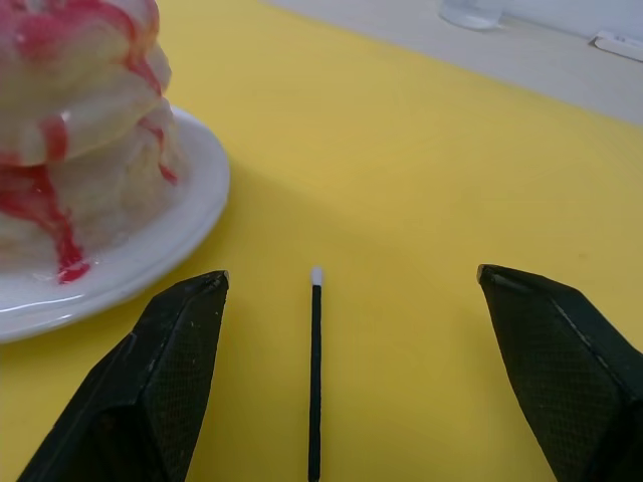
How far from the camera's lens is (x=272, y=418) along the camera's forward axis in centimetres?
9.1

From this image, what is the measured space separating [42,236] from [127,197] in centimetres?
2.2

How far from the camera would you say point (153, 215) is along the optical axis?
111 mm

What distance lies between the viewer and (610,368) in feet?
0.197

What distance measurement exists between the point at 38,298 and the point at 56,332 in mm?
14

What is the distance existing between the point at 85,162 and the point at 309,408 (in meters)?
0.080

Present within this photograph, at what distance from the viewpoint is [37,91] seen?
76mm

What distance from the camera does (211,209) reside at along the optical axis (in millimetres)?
125

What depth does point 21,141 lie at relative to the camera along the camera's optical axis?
79 millimetres

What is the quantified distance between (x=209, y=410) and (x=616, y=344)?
80mm

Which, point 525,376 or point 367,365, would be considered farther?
point 367,365

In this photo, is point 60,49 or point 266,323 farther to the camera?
point 266,323

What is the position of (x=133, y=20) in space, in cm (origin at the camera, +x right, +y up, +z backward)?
(-4.6, 5.2, -9.4)

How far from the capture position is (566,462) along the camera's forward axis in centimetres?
6.9

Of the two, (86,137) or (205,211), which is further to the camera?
(205,211)

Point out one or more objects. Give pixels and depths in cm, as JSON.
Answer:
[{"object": "match", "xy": [313, 373], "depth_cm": 10.0}]

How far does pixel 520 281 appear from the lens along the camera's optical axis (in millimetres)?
85

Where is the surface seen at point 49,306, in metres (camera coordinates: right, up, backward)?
(-0.064, -0.016, -0.092)
